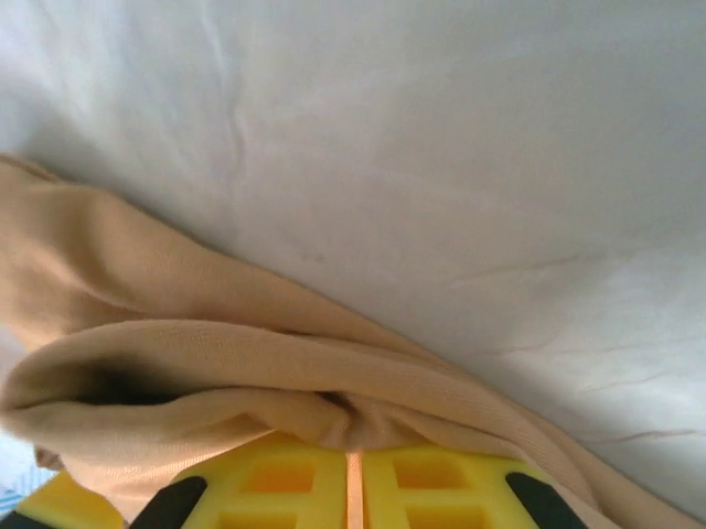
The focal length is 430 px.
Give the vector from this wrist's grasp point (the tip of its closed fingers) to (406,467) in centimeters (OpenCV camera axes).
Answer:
(0.8, -0.3, -2.5)

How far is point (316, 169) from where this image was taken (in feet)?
0.206

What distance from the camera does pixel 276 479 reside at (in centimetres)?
7.0

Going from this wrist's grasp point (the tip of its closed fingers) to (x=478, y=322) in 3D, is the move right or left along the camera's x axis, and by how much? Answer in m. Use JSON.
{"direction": "right", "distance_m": 0.020}

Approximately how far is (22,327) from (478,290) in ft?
0.306

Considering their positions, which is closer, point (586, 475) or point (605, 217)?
point (605, 217)

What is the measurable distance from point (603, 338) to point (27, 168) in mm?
107

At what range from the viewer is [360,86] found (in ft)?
0.173

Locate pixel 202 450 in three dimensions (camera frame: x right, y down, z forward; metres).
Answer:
(-0.026, 0.033, 0.076)

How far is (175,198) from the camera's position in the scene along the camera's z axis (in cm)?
7.7

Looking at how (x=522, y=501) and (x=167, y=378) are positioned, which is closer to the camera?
(x=522, y=501)

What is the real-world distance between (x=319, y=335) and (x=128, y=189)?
0.147 ft

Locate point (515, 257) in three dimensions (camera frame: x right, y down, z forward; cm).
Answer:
(2.3, -0.1, 6.0)

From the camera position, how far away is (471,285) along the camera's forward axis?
2.62 inches

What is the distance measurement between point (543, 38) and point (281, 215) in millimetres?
44

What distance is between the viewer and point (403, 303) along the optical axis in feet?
0.244

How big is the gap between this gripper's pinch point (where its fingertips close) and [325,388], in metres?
0.025

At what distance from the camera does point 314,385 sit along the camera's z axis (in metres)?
0.073

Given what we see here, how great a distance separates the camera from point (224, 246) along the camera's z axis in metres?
0.081

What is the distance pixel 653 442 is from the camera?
0.074 metres

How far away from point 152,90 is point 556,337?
0.072 metres

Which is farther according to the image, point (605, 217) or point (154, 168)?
point (154, 168)

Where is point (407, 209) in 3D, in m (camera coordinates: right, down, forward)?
(0.008, -0.008, 0.062)
